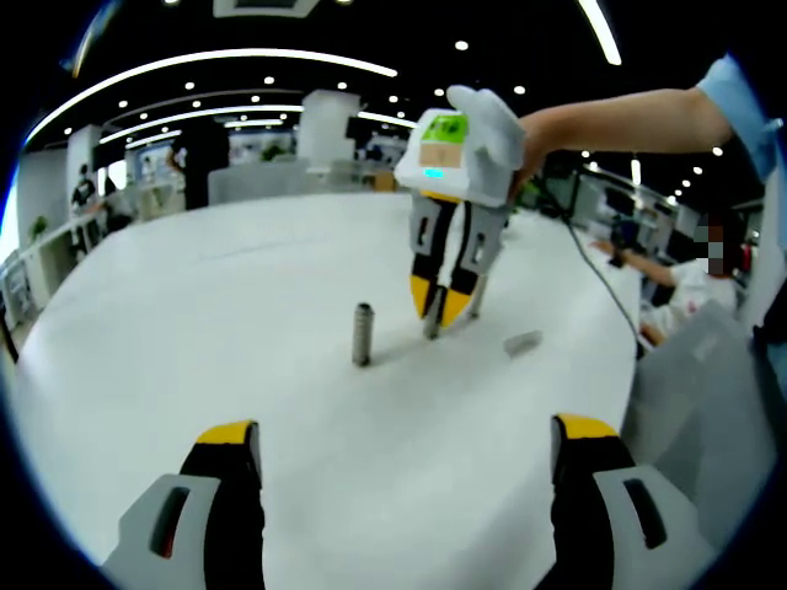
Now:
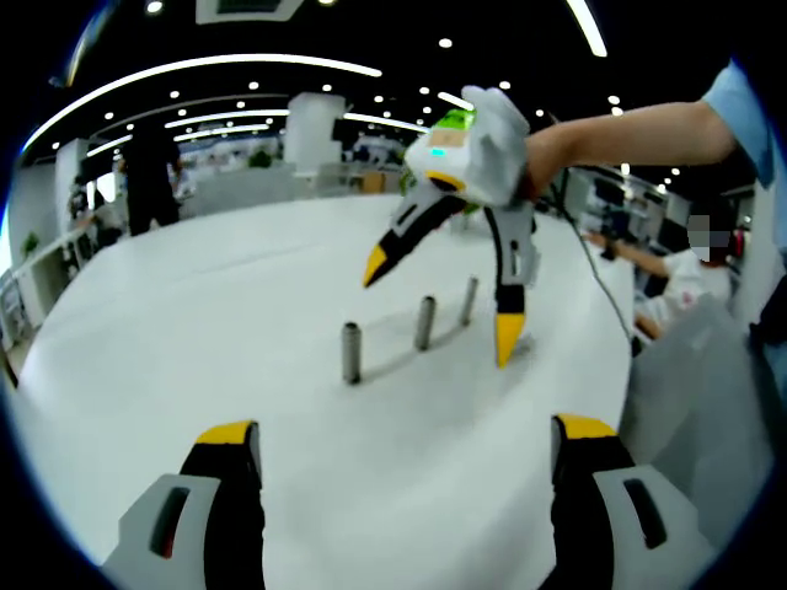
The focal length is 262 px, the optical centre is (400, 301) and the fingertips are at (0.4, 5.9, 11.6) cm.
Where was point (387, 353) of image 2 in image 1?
[397, 339]
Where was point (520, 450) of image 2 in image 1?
[522, 445]
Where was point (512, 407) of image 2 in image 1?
[516, 401]
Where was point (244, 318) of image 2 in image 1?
[253, 304]
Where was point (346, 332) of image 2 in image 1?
[358, 313]
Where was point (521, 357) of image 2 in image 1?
[528, 353]
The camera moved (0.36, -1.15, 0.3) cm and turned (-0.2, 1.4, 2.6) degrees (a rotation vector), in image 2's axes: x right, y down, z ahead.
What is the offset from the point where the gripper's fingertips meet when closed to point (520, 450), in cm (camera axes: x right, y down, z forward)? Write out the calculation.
In image 1: (522, 445)
Lens distortion: too large to triangulate
Depth ~ 16.3 cm
Right of the camera ~ 9.3 cm
Down from the camera ~ 11.6 cm
From the fingertips = (right, down, depth) - fingertips = (9.3, 11.6, 16.3) - (0.4, 5.9, 11.6) = (8.9, 5.7, 4.7) cm
Between the fingers? no
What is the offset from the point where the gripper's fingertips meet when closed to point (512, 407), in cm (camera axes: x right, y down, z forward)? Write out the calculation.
In image 1: (516, 401)
Lens distortion: too large to triangulate
Depth ~ 20.3 cm
Right of the camera ~ 9.8 cm
Down from the camera ~ 9.4 cm
From the fingertips = (right, down, depth) - fingertips = (9.8, 9.4, 20.3) - (0.4, 5.9, 11.6) = (9.4, 3.5, 8.7) cm
Between the fingers? no
